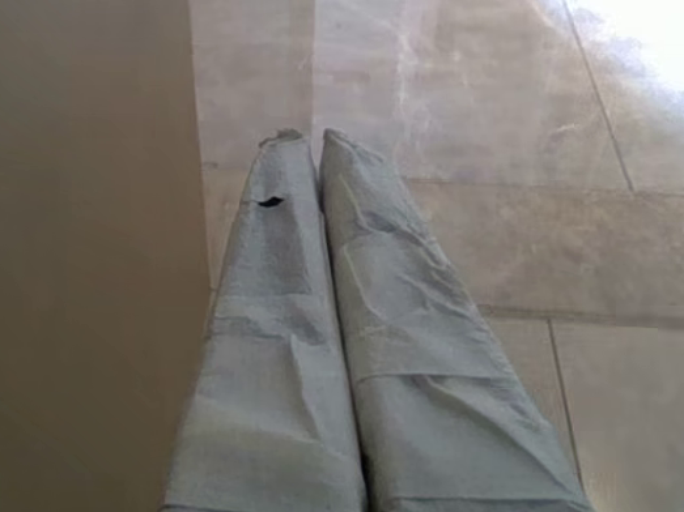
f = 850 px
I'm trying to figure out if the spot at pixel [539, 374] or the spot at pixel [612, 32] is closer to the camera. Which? the spot at pixel [539, 374]
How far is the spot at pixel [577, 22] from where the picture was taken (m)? around 1.58 m
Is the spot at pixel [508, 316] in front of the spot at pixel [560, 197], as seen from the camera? yes
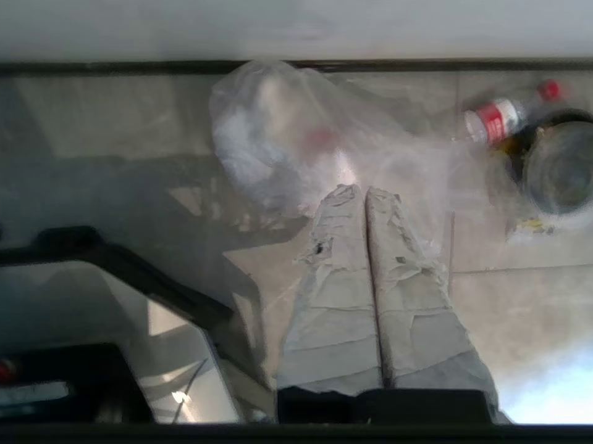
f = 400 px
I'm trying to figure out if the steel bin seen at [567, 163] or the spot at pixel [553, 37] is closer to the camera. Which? the spot at pixel [553, 37]
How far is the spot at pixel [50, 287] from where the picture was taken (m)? around 0.47 m
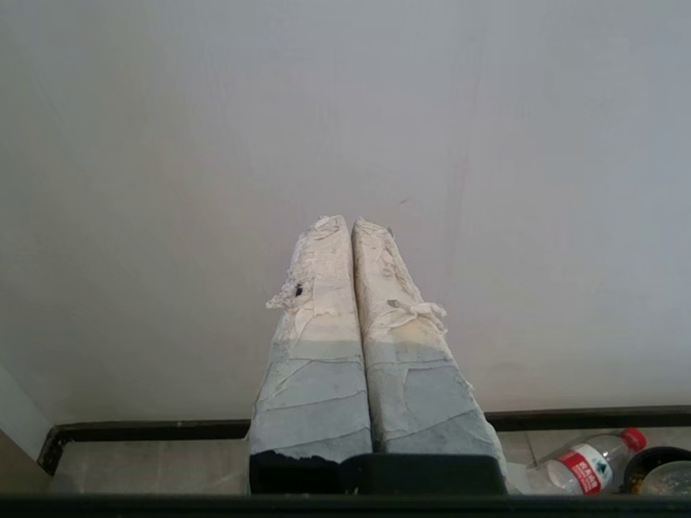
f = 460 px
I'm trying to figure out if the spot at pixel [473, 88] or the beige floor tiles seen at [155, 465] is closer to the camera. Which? the spot at pixel [473, 88]
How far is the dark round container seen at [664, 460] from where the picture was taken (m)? around 0.71 m
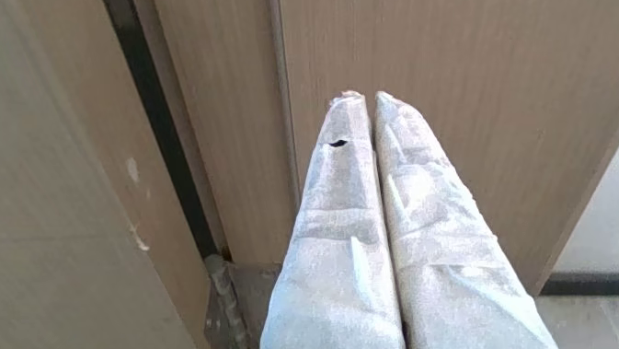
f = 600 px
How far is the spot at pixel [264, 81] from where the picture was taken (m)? around 0.33 m
